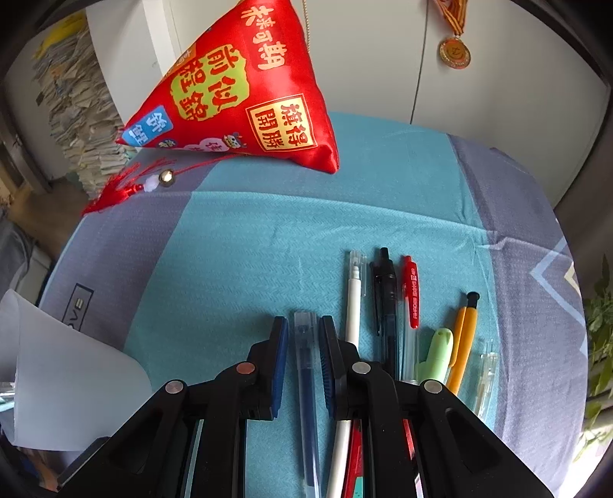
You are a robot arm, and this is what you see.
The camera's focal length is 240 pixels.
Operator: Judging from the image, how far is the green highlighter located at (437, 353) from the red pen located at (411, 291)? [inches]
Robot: Somewhere around 1.5 inches.
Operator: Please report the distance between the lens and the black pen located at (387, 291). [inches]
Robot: I'd estimate 5.0 inches.
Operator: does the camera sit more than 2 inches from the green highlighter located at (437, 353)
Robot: yes
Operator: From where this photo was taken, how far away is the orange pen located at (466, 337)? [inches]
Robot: Its depth is about 4.2 inches.
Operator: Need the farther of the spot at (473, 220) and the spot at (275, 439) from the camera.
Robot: It would be the spot at (473, 220).
